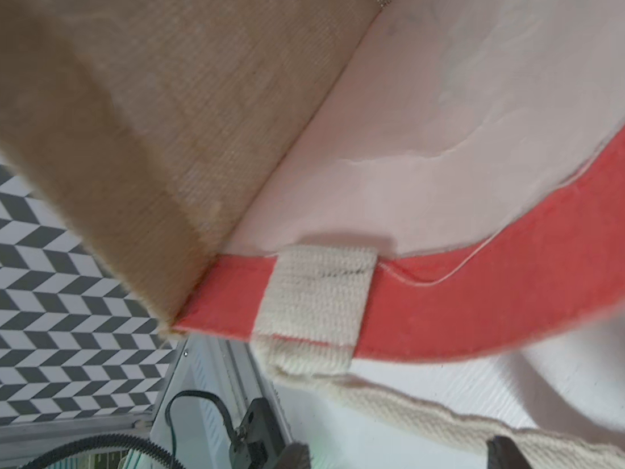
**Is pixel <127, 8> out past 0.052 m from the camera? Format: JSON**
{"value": true}

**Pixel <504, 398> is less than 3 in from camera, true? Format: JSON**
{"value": false}

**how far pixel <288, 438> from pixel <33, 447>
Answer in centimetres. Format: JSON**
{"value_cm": 38.8}

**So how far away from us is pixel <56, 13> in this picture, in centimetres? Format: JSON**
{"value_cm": 10.0}

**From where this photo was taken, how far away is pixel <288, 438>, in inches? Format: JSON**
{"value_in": 10.9}

